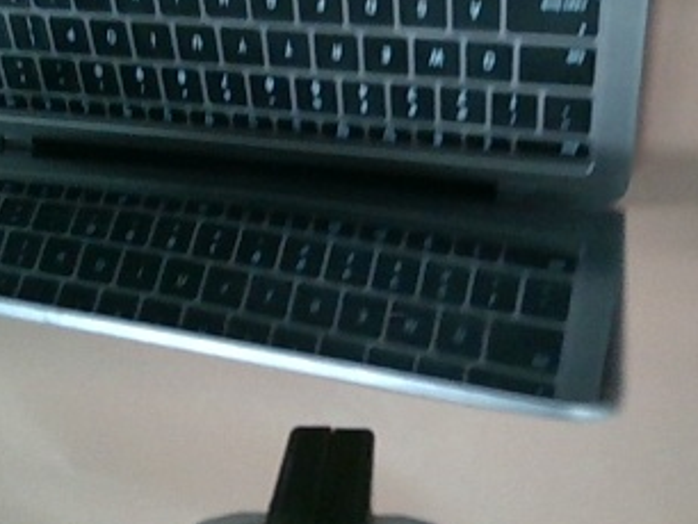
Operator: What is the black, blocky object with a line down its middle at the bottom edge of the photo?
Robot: It appears to be the closed fingers of the gripper.
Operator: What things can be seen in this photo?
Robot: A silver-grey device with black keys and what looks like a reflection of them, a pale pinkish surface, and the dark tip of a gripper.
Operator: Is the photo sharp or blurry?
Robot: Somewhat blurry
Operator: Give me the range from the camera to the spot at pixel 142,418. Measure in cm. Just the number.
Robot: 48.2
Operator: What distance separates the point seen at 252,274 from the camera in cm? Just the number.
Robot: 31.3
